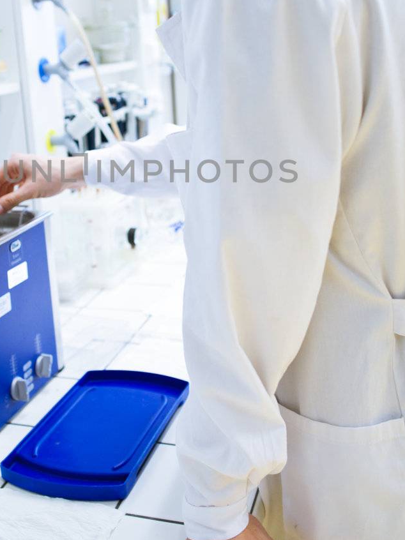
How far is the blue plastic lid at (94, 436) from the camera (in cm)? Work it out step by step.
Edges: (1, 476), (187, 385)
Physical span ~ 31.7 cm
Span in pixels = sqrt((187 - 1)**2 + (476 - 385)**2) = 207 px
Focal length ~ 690 px
Depth = focal length * physical span / span in pixels = 690 * 31.7 / 207 = 105.7 cm
